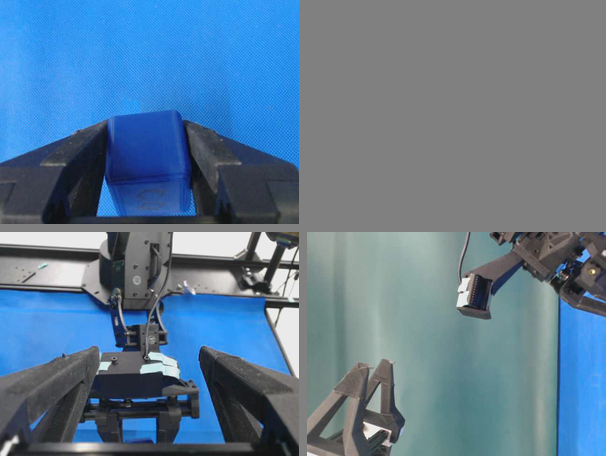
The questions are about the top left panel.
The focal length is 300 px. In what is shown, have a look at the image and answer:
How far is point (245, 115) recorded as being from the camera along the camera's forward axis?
0.203 m

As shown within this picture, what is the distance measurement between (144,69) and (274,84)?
0.089m

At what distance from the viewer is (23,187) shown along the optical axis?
0.079 m

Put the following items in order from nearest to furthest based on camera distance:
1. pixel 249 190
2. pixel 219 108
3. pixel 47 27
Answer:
1. pixel 249 190
2. pixel 219 108
3. pixel 47 27

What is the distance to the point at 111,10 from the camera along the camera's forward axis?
23.0 cm

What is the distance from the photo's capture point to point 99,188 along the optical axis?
0.446ft

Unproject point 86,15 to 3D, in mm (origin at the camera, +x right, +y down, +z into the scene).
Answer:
(-47, -76, 231)

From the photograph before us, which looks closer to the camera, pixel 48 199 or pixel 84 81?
pixel 48 199

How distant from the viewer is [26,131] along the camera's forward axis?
0.718 ft

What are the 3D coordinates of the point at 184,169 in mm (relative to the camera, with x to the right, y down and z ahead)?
(16, 22, 128)

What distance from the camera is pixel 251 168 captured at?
3.39 inches

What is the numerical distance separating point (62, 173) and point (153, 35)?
0.155 metres

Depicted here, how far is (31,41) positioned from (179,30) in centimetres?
11.3

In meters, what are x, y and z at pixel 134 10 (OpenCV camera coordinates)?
(-0.010, -0.079, 0.227)

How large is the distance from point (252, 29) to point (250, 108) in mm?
57

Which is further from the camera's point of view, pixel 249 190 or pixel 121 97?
pixel 121 97

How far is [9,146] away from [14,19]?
0.328ft

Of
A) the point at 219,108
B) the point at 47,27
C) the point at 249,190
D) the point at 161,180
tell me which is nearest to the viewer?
the point at 249,190

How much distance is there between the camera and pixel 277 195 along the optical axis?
7.8cm

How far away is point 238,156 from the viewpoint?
0.096 meters

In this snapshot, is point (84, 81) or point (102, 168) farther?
point (84, 81)

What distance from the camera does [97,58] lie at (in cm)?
22.4
